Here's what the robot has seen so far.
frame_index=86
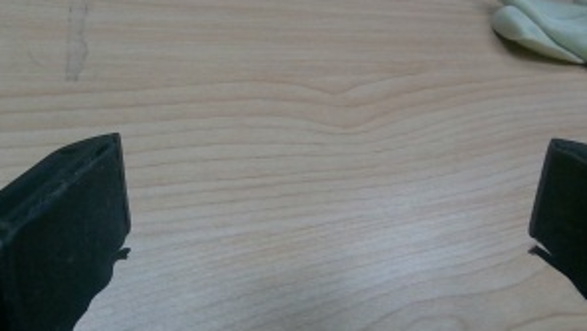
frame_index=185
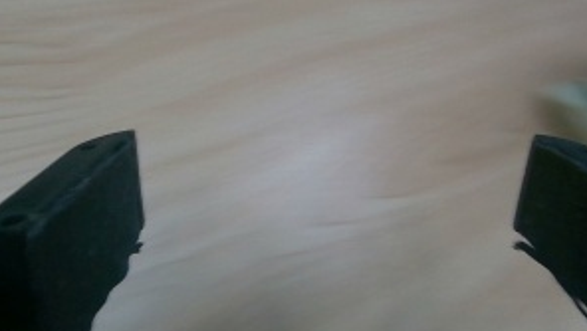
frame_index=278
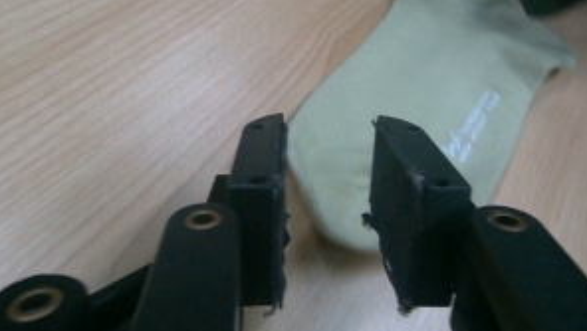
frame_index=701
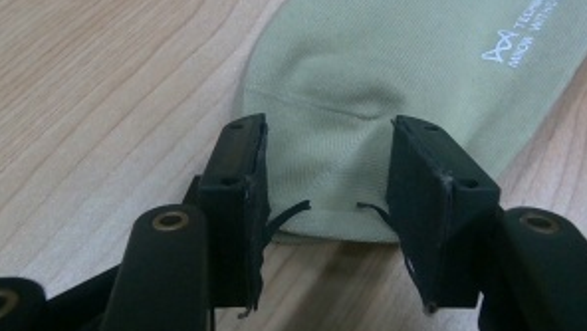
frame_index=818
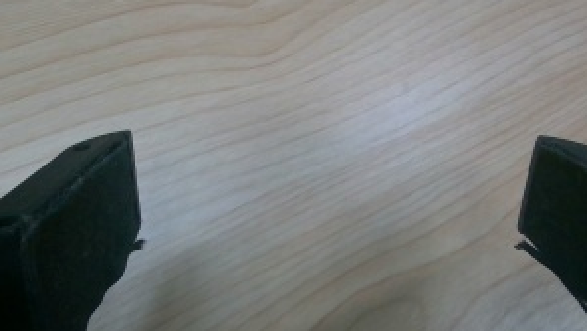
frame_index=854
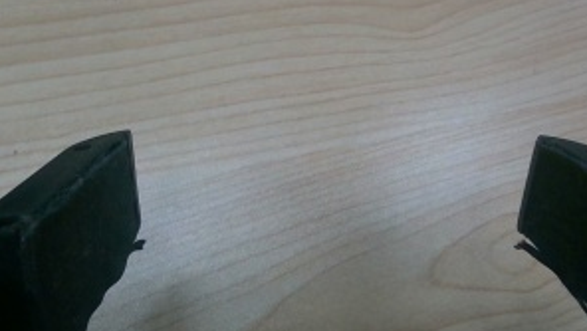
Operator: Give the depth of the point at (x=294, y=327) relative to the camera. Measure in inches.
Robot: roughly 4.4 inches
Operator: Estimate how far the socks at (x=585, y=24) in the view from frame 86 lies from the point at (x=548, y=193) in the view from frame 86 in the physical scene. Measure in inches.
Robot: roughly 11.1 inches
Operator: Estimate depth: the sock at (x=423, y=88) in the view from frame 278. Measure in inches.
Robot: roughly 7.3 inches
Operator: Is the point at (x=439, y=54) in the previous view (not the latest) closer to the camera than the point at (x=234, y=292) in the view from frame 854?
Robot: no
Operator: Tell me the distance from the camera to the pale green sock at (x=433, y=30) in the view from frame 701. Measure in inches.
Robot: roughly 4.4 inches
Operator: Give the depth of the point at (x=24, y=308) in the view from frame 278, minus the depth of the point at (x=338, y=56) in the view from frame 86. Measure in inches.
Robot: -7.1 inches
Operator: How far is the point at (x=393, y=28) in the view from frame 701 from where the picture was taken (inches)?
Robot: roughly 4.4 inches
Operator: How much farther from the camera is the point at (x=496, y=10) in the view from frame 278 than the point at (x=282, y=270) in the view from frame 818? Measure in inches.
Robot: 4.1 inches
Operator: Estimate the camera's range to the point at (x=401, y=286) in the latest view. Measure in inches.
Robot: roughly 4.7 inches
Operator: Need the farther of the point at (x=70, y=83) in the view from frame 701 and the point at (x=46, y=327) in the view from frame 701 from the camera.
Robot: the point at (x=70, y=83) in the view from frame 701
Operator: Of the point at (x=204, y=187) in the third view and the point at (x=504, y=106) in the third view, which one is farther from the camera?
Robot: the point at (x=504, y=106) in the third view
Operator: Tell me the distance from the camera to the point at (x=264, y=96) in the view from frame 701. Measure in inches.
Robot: roughly 4.2 inches
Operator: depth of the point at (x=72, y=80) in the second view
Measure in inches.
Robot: roughly 6.7 inches
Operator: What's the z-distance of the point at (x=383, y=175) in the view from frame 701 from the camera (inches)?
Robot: roughly 3.9 inches
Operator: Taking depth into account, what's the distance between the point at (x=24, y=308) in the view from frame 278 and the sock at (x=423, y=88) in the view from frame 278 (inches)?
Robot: roughly 6.5 inches
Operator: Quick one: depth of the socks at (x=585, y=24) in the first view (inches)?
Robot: roughly 11.8 inches
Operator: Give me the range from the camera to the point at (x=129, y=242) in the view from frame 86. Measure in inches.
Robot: roughly 5.5 inches
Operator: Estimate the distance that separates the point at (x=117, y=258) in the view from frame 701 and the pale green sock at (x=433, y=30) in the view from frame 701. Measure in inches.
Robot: roughly 4.0 inches
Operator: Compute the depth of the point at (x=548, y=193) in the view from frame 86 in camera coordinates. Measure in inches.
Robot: roughly 3.4 inches
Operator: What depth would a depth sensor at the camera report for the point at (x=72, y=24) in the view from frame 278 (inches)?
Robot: roughly 6.3 inches
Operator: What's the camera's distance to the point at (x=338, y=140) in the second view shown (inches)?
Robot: roughly 7.1 inches
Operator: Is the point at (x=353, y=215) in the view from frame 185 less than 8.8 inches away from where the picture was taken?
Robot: yes
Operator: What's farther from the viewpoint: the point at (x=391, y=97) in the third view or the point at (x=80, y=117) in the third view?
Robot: the point at (x=391, y=97) in the third view
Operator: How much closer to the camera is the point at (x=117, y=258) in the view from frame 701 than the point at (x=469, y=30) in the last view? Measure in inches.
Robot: 2.8 inches
